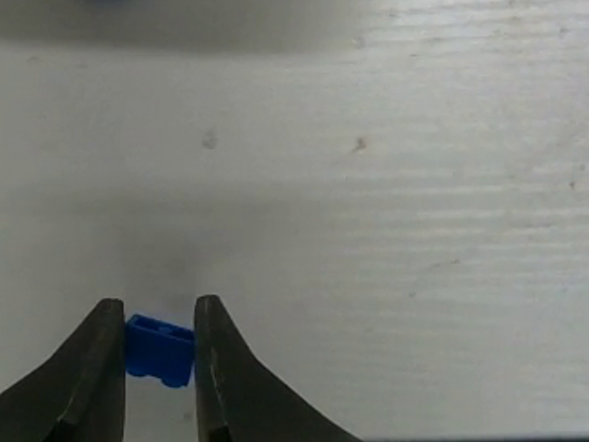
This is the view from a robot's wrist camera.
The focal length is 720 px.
Query: From where this photo was taken, how far away is pixel (375, 180)? (in cm) No need to be exact. Just the number.
Result: 16
Query: Depth estimate for pixel (60, 153), please. (in cm) No need to be exact. Just the number.
Result: 16
Query: I'm wondering how far pixel (259, 75) is from pixel (246, 173). (in cm) No need to be exact. Just the number.
Result: 2
Query: Depth estimate for pixel (259, 75), please. (in cm) No need to be exact. Just the number.
Result: 16
Query: Find the distance between pixel (293, 119) and the camera. (in cm) No need to be exact. Just the number.
Result: 16
